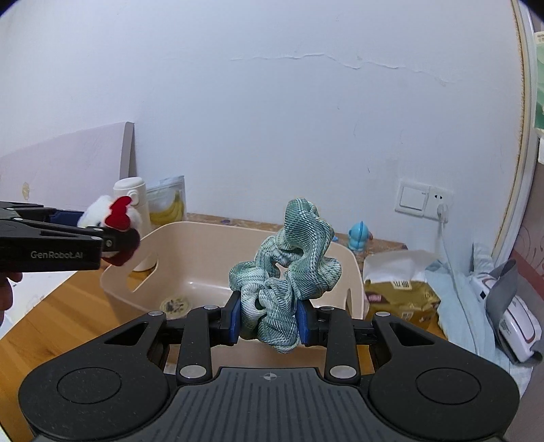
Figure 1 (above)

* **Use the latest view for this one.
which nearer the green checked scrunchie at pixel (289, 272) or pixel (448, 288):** The green checked scrunchie at pixel (289, 272)
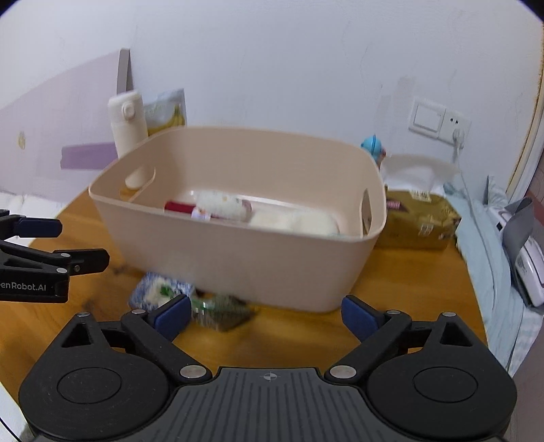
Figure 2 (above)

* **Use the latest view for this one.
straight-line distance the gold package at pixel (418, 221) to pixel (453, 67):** 0.453 m
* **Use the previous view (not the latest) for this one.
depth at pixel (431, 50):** 0.393 m
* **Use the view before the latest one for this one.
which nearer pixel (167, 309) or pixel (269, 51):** Pixel (167, 309)
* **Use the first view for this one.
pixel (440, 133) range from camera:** 0.487 m
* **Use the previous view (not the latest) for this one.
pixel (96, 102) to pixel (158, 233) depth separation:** 0.267 m
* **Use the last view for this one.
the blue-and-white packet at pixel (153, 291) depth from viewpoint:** 0.237 m
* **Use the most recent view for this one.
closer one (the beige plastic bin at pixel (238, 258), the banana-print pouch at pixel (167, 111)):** The beige plastic bin
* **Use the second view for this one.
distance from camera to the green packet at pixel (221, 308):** 0.225 m
